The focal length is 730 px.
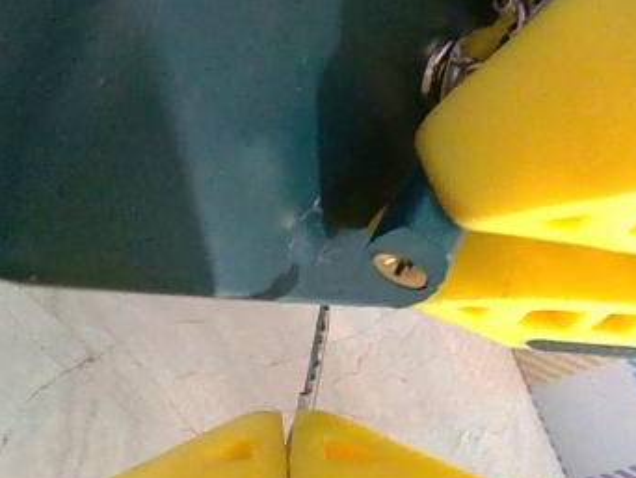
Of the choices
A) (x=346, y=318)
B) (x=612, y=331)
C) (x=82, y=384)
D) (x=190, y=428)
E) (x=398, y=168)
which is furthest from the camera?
(x=346, y=318)

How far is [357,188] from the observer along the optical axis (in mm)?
105

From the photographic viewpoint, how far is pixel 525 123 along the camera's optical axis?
8.8 cm

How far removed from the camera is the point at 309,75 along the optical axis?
0.084 meters

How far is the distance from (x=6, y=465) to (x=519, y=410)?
0.470 m

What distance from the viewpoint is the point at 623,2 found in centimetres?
8.4

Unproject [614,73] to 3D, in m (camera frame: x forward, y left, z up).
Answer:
(0.084, -0.034, 0.019)

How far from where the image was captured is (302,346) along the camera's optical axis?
0.304 meters

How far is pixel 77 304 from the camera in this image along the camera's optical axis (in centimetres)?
19.9

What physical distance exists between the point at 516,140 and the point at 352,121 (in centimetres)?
2.1

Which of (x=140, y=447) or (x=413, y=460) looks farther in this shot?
(x=140, y=447)

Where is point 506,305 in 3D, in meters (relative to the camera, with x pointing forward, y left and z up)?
(0.119, -0.030, -0.010)

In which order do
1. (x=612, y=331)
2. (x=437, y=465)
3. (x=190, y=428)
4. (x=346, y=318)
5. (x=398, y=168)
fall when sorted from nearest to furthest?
(x=437, y=465) → (x=398, y=168) → (x=612, y=331) → (x=190, y=428) → (x=346, y=318)

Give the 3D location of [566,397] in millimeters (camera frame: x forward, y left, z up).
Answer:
(682, -223, -141)

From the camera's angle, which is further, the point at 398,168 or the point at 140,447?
the point at 140,447

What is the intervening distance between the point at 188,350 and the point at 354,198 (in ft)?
0.475

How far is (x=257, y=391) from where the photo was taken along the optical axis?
0.861ft

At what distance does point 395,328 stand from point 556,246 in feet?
0.958

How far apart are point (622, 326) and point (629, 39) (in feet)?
0.204

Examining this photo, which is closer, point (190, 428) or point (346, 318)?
point (190, 428)

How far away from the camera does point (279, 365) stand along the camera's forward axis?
28.3cm

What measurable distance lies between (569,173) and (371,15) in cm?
3.0

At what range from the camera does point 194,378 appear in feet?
0.765
